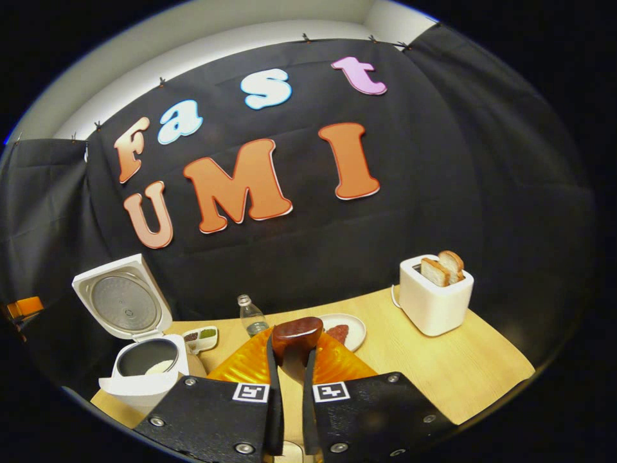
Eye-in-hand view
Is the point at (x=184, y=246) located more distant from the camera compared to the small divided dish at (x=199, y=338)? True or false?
true

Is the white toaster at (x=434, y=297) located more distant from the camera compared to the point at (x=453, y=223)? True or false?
false

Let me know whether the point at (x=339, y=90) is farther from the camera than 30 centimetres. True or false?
true

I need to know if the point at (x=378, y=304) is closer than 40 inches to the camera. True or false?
true

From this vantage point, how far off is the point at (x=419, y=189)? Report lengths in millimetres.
The point at (x=419, y=189) sits about 667 millimetres away.

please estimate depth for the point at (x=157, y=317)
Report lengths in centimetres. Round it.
It's roughly 37 centimetres from the lens.

